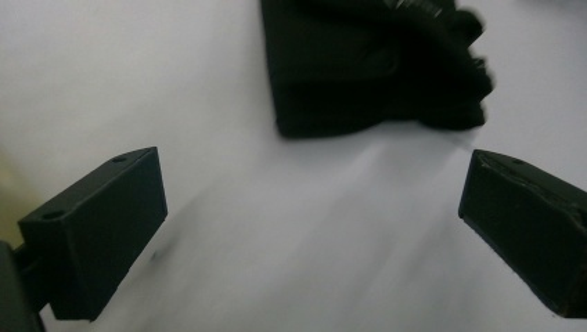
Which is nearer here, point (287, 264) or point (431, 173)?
point (287, 264)

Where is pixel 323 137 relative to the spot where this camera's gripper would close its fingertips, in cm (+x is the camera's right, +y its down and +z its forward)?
(0.8, -0.8, 2.5)

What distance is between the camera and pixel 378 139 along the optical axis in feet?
0.443

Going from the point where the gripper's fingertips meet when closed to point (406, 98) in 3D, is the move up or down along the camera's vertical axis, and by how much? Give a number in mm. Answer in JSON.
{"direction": "up", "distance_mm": 27}

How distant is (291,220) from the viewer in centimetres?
11.6

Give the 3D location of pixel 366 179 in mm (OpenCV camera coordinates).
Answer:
(30, 5, 126)

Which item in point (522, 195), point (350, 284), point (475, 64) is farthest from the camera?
point (475, 64)

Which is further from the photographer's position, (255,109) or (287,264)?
(255,109)

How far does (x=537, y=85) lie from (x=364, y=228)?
5.05 inches

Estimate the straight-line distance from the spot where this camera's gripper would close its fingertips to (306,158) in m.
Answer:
0.020

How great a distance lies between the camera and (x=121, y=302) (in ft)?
0.326

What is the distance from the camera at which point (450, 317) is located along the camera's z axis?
0.105m

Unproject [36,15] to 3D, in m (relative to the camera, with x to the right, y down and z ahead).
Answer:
(-0.128, -0.075, 0.148)

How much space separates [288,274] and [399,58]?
0.108 metres

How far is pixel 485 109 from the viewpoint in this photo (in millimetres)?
148

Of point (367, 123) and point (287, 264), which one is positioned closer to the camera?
point (287, 264)

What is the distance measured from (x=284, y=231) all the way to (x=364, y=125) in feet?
0.201

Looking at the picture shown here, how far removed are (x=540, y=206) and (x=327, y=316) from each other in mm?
72

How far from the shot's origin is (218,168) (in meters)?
0.122

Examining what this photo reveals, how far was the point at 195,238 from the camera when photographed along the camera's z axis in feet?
0.361

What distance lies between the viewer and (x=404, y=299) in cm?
10.6

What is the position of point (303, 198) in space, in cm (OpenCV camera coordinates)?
(0.4, 1.3, 12.0)

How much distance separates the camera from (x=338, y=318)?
10.2cm

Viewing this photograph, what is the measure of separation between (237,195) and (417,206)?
0.073 m

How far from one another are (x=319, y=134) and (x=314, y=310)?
0.232ft

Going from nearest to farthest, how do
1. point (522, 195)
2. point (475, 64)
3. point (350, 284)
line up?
point (522, 195) < point (350, 284) < point (475, 64)

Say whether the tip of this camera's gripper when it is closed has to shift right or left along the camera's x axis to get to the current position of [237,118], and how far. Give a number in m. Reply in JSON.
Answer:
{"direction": "left", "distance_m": 0.030}
